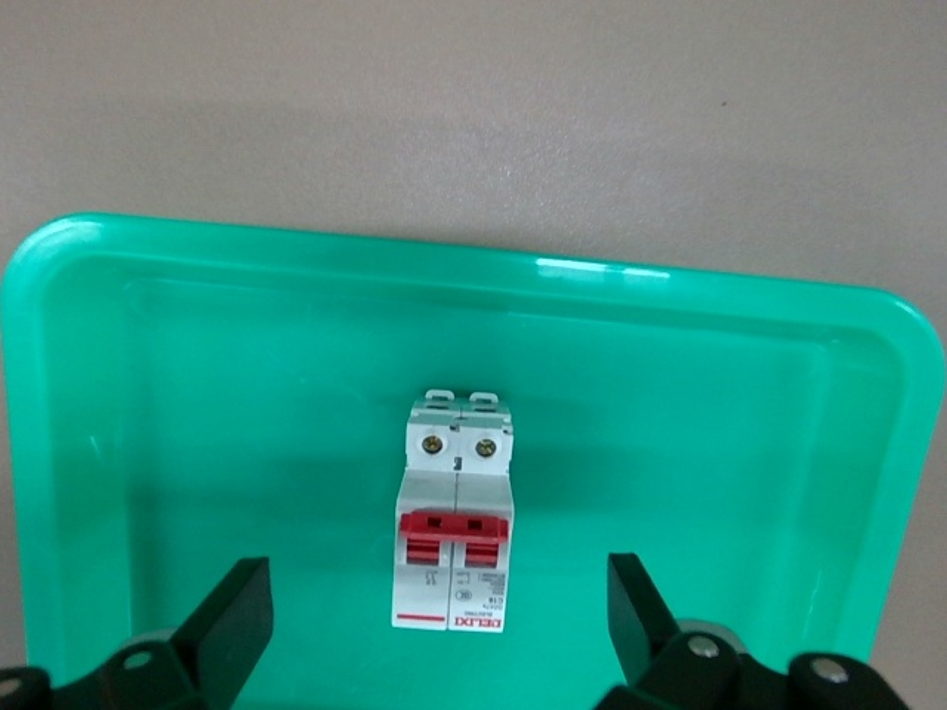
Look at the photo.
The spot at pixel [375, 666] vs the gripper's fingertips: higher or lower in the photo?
lower
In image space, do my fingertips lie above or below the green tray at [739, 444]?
below
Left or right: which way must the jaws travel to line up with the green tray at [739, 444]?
right
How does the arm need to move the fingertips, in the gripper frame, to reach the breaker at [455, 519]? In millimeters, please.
4 to the right / 11 up / 6 forward
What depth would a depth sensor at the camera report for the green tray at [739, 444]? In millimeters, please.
234
